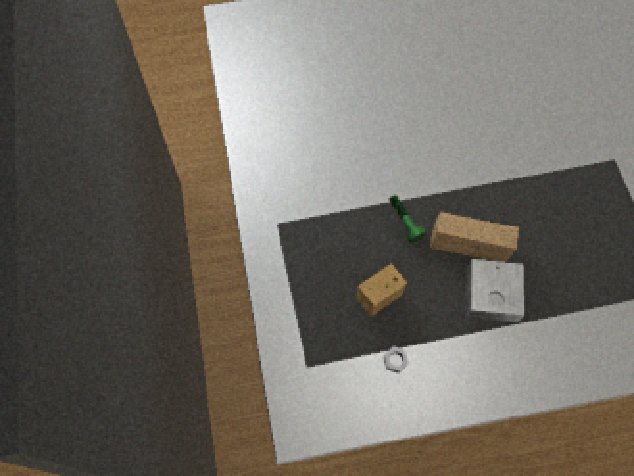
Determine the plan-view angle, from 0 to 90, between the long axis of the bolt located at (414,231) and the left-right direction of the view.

~63°

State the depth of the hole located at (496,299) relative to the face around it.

~1cm

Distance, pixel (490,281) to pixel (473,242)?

~6cm

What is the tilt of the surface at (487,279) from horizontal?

~0°

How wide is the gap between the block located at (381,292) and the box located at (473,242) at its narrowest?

~8cm

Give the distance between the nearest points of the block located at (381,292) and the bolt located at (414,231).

~6cm

